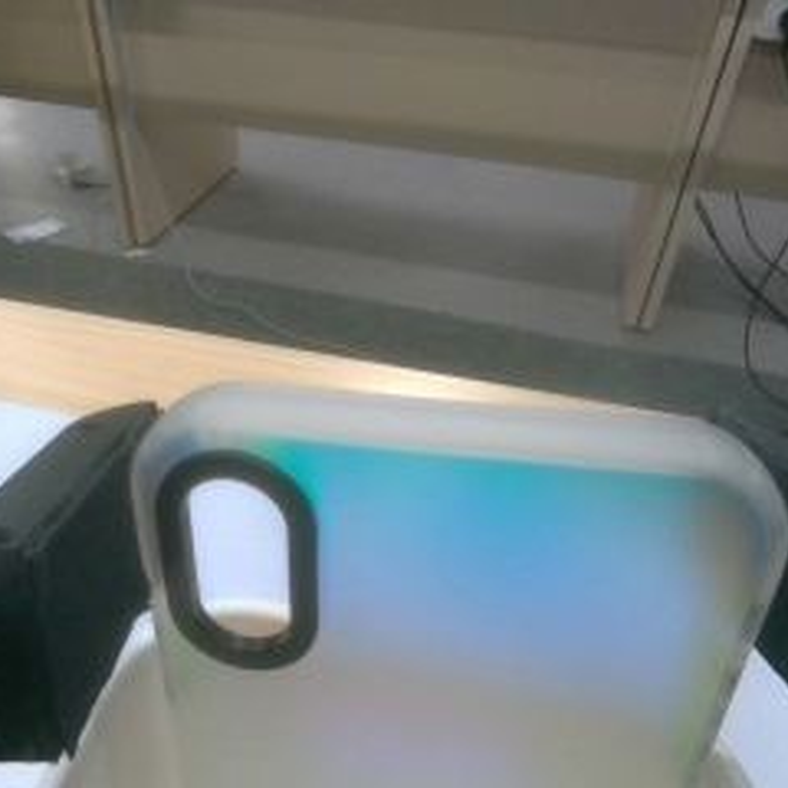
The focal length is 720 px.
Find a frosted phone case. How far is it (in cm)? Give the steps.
Position in the image: (536, 549)
Edges: (155, 586), (773, 586)
Size in pixels = 773 - 155 = 618 px
Real size ≈ 6.9 cm
Distance = focal length * real size / size in pixels = 720 * 6.9 / 618 = 8.0 cm
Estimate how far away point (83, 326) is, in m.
0.390
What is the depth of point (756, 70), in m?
1.192
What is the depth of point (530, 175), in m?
2.187
